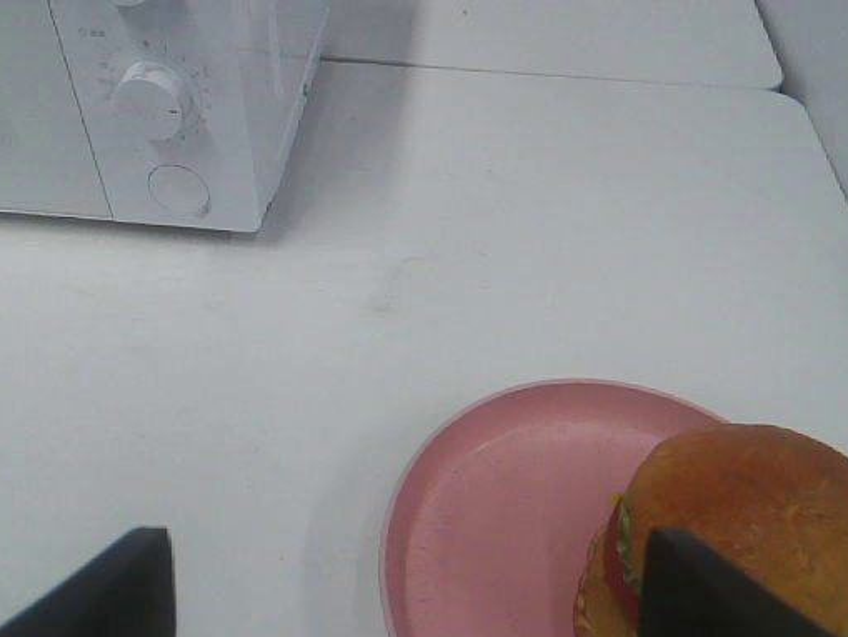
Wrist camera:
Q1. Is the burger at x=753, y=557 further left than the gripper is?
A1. No.

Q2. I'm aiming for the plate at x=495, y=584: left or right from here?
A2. Right.

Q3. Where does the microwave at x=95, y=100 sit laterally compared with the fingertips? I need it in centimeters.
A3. Left 16 cm.

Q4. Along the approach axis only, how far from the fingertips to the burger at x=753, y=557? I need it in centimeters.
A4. 14 cm.

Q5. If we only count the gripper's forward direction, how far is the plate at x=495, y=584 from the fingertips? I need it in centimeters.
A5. 21 cm.

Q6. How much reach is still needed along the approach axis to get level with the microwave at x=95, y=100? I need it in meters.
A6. 0.38 m.

